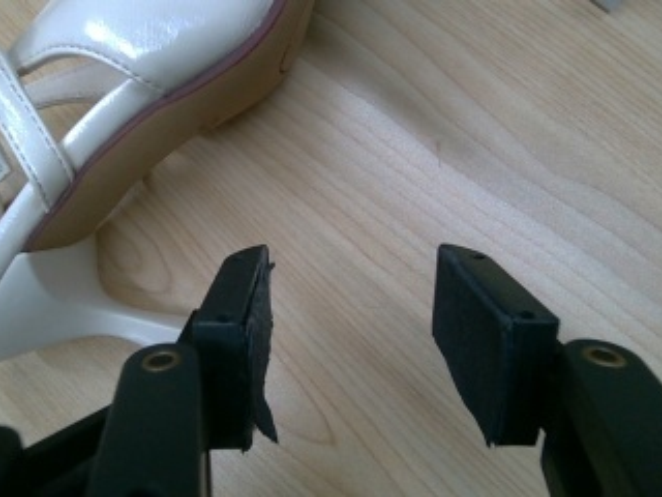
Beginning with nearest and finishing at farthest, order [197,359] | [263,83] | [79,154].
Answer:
[197,359]
[79,154]
[263,83]

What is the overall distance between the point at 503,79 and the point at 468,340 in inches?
4.90

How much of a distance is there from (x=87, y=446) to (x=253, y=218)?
10.7cm

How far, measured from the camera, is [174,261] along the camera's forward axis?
16.0 centimetres

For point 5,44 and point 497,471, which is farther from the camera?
point 5,44

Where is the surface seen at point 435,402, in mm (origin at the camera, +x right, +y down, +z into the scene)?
(35, 52, 152)

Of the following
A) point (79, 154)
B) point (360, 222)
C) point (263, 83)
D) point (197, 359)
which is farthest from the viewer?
point (360, 222)

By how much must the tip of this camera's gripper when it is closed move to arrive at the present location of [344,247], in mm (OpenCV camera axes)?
(0, -7, 48)

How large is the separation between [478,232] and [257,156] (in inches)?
3.34

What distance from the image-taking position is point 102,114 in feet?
0.354

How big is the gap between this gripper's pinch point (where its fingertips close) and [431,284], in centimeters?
5.5

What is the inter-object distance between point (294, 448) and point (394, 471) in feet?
0.110

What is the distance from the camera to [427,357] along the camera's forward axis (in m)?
0.154

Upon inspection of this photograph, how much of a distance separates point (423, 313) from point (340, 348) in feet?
0.102

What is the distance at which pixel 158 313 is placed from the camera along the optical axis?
5.73 inches

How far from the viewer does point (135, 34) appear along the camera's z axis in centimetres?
10.4

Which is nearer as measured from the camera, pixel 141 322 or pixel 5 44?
pixel 141 322

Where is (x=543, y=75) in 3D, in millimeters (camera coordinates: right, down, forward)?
(80, -65, 172)

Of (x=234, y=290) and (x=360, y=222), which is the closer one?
(x=234, y=290)

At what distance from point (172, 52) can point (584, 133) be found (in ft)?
0.476

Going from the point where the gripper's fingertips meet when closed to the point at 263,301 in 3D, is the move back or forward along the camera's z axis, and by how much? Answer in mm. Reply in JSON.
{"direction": "back", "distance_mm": 20}

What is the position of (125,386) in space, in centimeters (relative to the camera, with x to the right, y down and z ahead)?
(-2.9, 1.9, 6.2)

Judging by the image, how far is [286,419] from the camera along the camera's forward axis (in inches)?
5.94

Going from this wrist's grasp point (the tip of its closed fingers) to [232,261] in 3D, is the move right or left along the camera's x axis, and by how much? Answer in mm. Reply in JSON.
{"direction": "left", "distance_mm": 26}

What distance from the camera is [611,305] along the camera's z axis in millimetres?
157

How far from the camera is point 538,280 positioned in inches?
6.24

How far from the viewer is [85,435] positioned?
64mm
